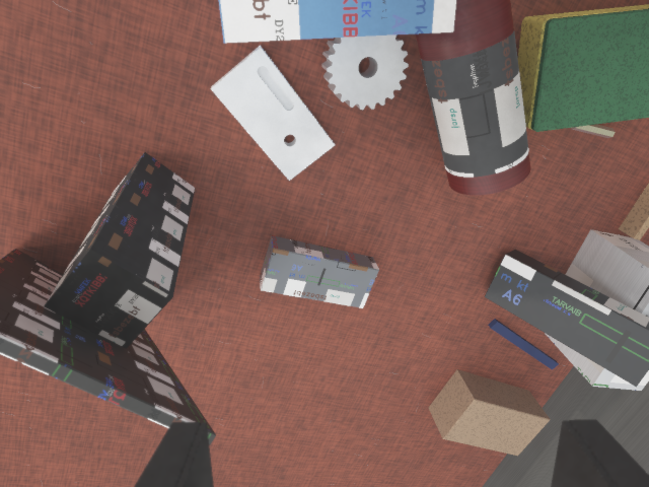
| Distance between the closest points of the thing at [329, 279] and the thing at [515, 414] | 15 cm |
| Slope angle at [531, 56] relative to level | 90° |
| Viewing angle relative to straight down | 30° |
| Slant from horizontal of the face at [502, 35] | 25° |
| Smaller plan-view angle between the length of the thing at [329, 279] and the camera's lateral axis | 18° |
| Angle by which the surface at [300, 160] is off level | 0° |
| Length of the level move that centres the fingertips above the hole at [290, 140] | 2 cm |
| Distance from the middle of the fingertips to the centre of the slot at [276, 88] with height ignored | 2 cm |
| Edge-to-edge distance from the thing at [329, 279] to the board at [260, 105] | 5 cm |
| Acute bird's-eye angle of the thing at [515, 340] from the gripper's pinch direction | 40° |
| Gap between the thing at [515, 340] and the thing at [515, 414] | 4 cm |
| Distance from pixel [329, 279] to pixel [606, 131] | 26 cm |
